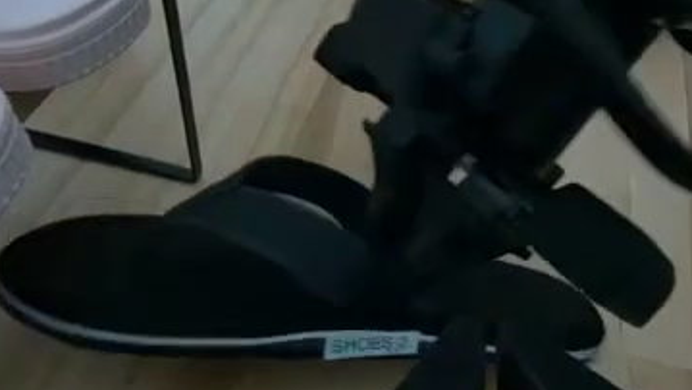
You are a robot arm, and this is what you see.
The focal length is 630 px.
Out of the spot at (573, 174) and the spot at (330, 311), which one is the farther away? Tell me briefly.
The spot at (573, 174).

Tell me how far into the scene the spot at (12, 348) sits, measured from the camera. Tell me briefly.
33.0cm.

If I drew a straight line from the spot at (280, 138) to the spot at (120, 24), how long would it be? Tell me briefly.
About 19.8cm.

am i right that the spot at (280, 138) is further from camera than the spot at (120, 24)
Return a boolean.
True

